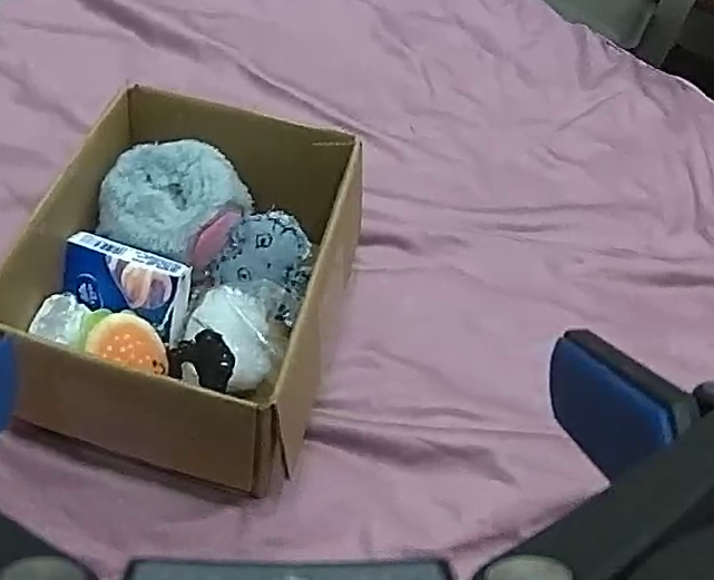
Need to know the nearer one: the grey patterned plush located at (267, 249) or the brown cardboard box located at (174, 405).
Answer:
brown cardboard box
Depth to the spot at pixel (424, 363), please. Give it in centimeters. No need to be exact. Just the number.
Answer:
49
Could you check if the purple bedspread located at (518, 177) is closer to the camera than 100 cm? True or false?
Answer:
True.
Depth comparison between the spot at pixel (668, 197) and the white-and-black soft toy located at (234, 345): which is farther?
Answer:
spot at pixel (668, 197)
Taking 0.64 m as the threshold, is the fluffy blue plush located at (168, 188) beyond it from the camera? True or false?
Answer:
False.
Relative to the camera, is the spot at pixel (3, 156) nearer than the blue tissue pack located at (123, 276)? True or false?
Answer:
False.
